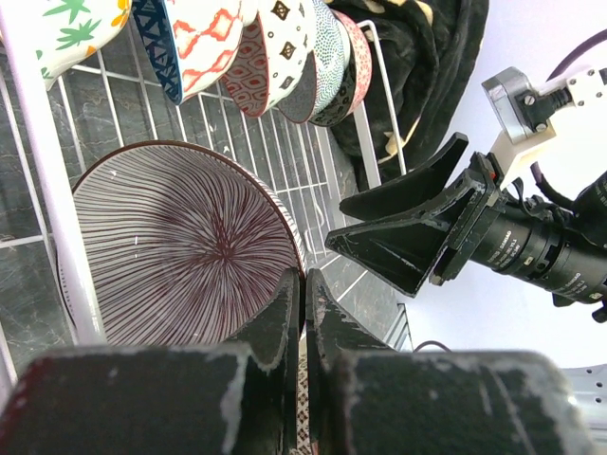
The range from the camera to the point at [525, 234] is 261mm.
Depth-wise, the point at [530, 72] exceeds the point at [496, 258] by 409mm.
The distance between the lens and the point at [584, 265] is 257mm.
